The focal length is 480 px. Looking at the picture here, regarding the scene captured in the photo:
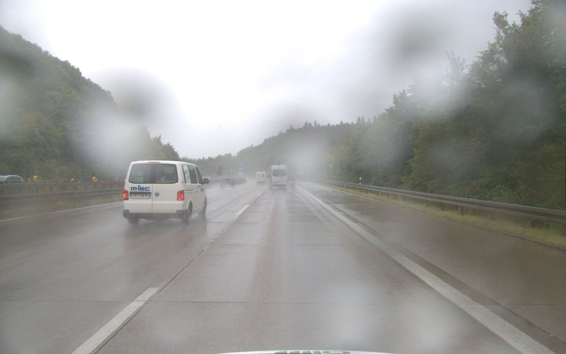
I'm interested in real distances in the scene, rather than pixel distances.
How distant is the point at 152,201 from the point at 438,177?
2534 centimetres

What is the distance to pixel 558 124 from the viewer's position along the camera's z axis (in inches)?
756

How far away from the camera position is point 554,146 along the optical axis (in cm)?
1888

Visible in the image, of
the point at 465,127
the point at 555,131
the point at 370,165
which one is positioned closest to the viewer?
the point at 555,131

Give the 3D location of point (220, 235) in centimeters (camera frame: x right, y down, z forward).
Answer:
(-163, 143, 1164)

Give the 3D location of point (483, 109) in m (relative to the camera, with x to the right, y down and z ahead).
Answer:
(10.49, -3.31, 25.51)

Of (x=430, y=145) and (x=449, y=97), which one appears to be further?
(x=430, y=145)

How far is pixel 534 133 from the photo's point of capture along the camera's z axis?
1951 cm

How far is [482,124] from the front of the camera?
26.6 metres

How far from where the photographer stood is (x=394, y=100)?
44.9m

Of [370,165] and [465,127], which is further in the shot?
[370,165]

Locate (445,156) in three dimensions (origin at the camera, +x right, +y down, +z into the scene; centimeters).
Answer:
(996, -105, 3003)

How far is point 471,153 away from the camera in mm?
31084

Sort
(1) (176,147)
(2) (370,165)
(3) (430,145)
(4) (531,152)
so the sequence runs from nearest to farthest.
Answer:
(1) (176,147) < (4) (531,152) < (3) (430,145) < (2) (370,165)

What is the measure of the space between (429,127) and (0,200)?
27399mm

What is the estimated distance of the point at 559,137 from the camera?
66.7ft

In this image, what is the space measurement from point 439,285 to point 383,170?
45.5 metres

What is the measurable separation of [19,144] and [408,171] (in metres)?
53.5

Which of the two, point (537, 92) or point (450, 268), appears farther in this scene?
point (537, 92)

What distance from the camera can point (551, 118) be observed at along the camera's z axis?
60.8ft

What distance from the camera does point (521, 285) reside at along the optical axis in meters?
6.62

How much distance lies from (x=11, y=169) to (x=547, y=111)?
196 feet

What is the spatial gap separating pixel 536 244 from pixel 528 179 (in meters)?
11.2
